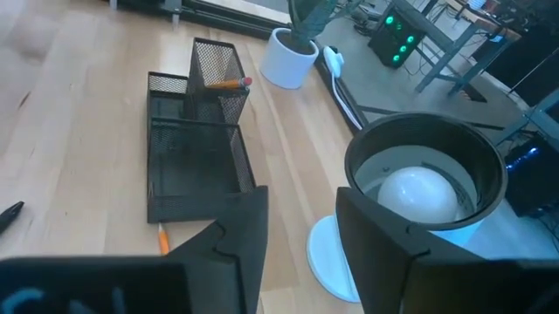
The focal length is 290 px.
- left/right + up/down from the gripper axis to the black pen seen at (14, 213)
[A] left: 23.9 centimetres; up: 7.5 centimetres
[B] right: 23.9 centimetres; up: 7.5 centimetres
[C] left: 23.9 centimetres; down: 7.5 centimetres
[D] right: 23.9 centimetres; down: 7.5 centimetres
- [C] left: 23.9 centimetres; down: 7.5 centimetres
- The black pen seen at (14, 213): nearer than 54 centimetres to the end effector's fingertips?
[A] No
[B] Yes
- [B] Yes
